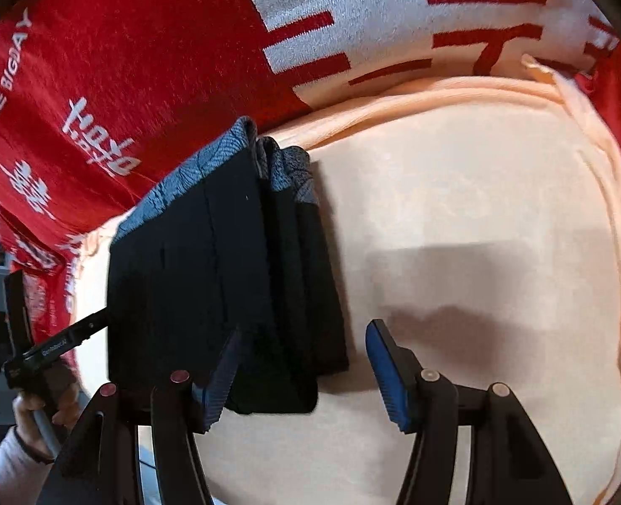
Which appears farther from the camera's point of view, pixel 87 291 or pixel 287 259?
pixel 87 291

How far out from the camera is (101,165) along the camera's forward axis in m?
0.253

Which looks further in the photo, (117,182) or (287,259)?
(117,182)

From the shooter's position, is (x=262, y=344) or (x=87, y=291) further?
(x=87, y=291)

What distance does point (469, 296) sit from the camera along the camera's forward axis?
0.138 metres

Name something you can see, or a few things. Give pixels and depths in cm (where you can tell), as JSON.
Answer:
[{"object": "peach cloth", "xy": [479, 225], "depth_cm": 14.2}, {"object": "light sleeve", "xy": [12, 469]}]

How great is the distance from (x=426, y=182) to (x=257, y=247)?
123 mm

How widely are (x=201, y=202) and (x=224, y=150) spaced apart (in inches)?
1.50

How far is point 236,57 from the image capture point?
5.55 inches

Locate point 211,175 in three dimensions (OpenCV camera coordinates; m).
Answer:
(-0.065, -0.051, 0.156)

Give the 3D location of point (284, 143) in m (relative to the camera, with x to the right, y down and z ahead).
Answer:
(-0.024, -0.102, 0.226)

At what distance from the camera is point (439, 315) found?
0.145m

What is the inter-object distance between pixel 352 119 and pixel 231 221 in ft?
0.430

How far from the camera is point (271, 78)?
0.531ft

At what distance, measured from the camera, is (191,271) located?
0.160 meters

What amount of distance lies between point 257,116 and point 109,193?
311 millimetres

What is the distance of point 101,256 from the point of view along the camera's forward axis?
443 millimetres

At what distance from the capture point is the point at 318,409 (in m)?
0.167
